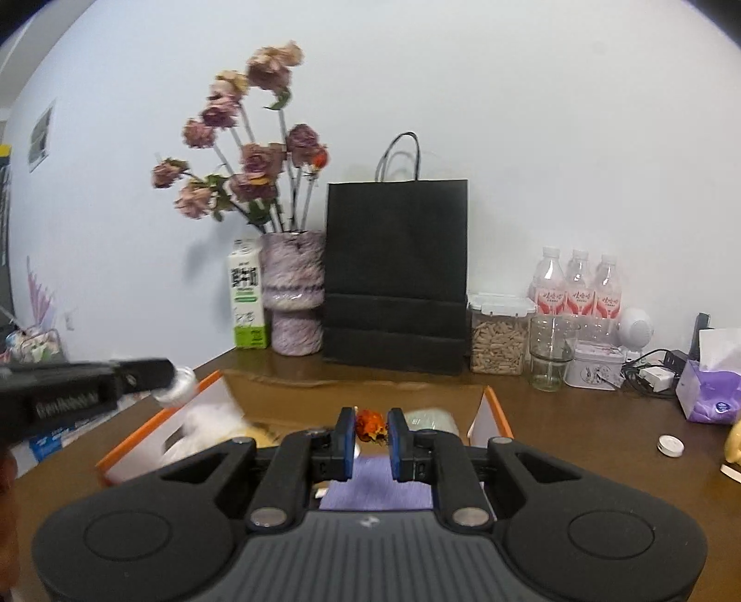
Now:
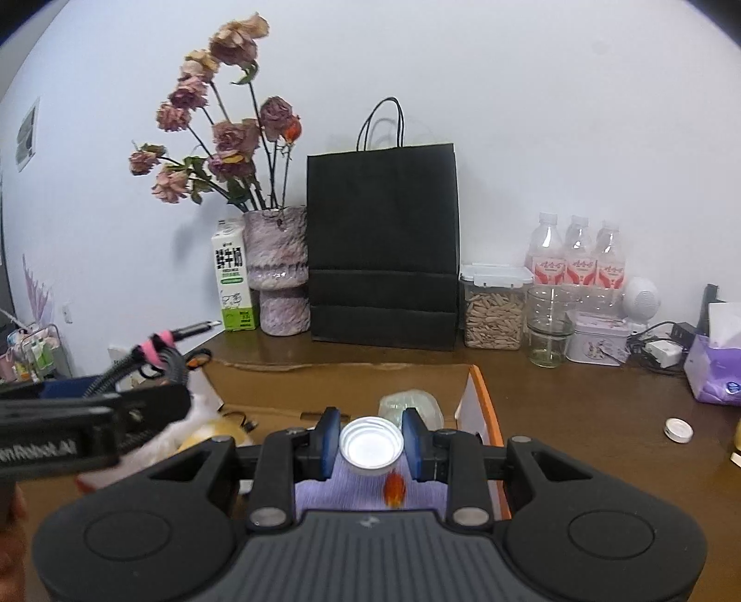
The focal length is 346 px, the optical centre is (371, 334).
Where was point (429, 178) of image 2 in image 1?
[443, 212]
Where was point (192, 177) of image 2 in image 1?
[215, 195]
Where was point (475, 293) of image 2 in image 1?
[482, 321]
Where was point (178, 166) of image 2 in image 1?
[201, 182]
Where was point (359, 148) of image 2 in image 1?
[378, 179]
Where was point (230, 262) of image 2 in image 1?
[246, 281]
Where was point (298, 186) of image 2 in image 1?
[317, 212]
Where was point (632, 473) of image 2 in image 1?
[629, 482]
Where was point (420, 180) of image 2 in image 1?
[435, 213]
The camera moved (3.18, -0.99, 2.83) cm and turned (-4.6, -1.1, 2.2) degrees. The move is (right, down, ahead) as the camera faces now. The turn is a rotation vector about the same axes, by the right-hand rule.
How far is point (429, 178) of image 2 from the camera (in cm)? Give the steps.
Same point in image 1: (443, 212)
Lens distortion: too large to triangulate
Depth: about 47.5 cm
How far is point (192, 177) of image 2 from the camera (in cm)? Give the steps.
Same point in image 1: (215, 195)
Lens distortion: too large to triangulate
Depth: about 54.4 cm
